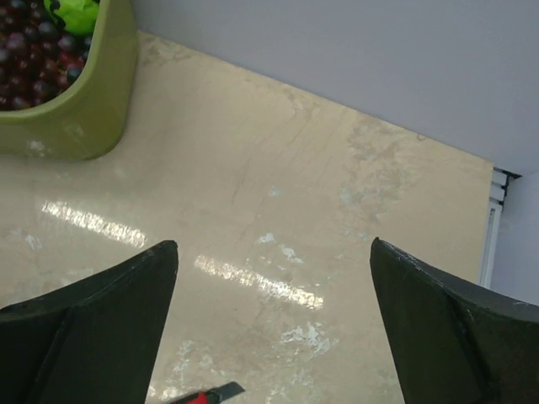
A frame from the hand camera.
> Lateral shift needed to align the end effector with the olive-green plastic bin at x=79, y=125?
216 mm left.
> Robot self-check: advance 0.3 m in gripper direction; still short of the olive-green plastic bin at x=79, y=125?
No.
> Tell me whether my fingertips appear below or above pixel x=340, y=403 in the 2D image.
Above.
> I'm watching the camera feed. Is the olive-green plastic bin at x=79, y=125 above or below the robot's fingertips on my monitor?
Above.
